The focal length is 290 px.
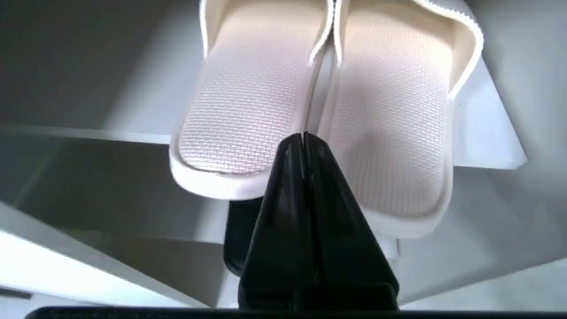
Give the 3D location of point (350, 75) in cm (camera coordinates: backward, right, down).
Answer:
(-19.2, 4.5, -5.5)

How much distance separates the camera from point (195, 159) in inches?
6.59

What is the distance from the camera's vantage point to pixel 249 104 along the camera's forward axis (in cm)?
18.1

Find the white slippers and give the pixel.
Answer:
(355, 115)

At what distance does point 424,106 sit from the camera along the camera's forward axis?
0.185 m

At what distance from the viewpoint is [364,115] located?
17.9cm

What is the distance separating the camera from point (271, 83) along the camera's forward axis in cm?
18.6

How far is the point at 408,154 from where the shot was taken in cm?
17.1

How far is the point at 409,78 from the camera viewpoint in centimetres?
19.2

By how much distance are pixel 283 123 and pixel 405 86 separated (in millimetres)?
85

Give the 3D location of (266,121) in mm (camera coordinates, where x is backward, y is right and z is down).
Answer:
(-176, -10, -22)

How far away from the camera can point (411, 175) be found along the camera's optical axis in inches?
6.58
